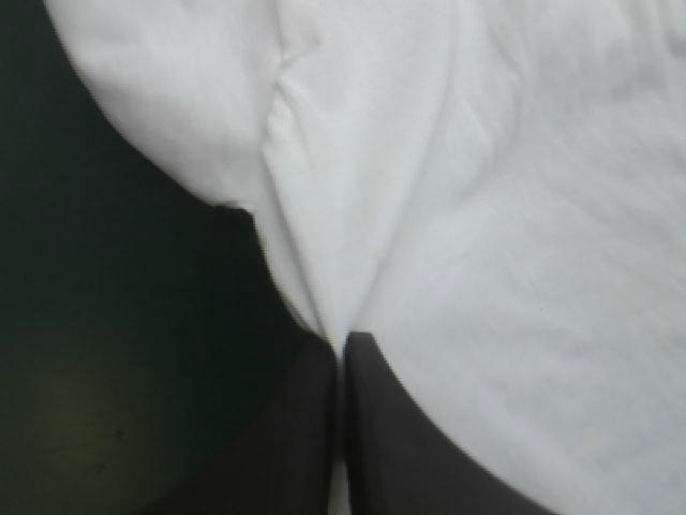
What distance separates point (243, 302) from the camera (meters)? Digits only.
Answer: 0.204
How far is point (485, 323) from me, looking through this camera (meters)? Digits only.
Answer: 0.203
How far does point (354, 42) lie from the point of view of this shot (meters)? Digits only.
Answer: 0.189
What's the range from the camera to point (667, 21) (meters)? Digits only.
Answer: 0.215
Can you tell how much farther the camera is from point (488, 175) than from point (267, 460) (meters)? Digits only.
Answer: 0.138
